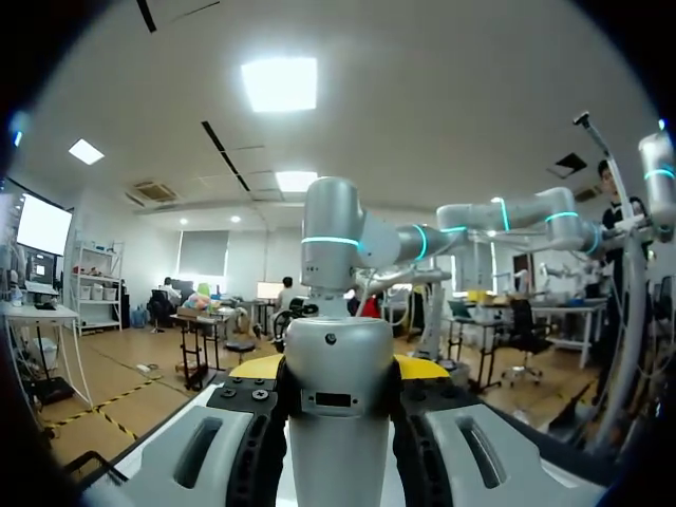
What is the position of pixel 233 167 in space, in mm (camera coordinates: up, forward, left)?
(1296, 2623, 1506)

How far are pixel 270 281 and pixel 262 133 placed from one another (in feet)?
10.539

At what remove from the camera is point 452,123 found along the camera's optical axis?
5.841 feet

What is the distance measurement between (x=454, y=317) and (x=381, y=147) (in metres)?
2.144

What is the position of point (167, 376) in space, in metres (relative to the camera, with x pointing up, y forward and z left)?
(-1.257, 1.624, 1.919)

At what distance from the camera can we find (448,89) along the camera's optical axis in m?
1.349

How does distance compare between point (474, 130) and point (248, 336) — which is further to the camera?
point (248, 336)

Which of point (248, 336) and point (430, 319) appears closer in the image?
point (430, 319)

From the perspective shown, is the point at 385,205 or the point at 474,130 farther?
the point at 385,205

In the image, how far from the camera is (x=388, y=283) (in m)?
1.549

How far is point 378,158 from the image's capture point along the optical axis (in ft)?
8.590

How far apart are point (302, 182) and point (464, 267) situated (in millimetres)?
3898

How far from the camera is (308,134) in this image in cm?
214.2

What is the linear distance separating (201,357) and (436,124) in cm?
386.4

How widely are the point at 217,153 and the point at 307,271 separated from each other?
109.81 inches

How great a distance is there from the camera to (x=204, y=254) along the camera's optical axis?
14.264 feet

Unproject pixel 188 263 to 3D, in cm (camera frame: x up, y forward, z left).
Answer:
(-4.7, 422.8, 353.3)

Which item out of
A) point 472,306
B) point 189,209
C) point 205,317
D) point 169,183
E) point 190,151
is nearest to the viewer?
point 205,317

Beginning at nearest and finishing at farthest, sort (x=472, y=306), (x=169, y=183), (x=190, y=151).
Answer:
(x=190, y=151), (x=169, y=183), (x=472, y=306)

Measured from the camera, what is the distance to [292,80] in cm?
128.9

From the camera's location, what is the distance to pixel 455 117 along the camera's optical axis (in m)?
1.689

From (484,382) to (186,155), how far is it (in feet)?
14.501

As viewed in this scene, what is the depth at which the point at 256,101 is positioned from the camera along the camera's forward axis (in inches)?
57.38
